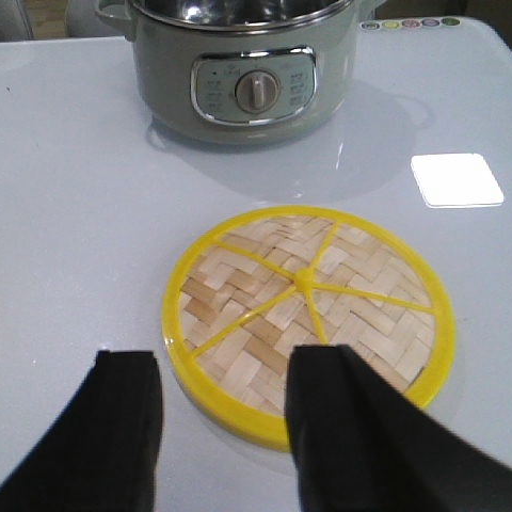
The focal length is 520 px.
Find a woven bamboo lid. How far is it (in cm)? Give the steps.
Pixel: (280, 277)
Edge pixels: (172, 360), (436, 277)
Apparent span = √((436 - 172)² + (360 - 277)²) = 277 px
True span ≈ 21.9 cm
Depth = focal length · true span / apparent span = 520 · 21.9 / 277 = 41.1 cm
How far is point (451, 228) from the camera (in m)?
0.482
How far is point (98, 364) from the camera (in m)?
0.098
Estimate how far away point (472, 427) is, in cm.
35.7
